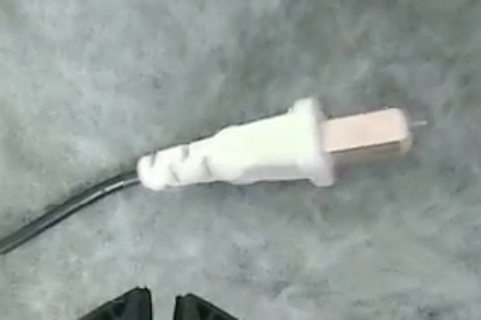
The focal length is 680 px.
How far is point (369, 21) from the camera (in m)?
0.141
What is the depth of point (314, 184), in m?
0.147
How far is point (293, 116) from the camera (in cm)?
12.5
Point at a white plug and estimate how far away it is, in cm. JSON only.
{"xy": [293, 144], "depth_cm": 12.4}
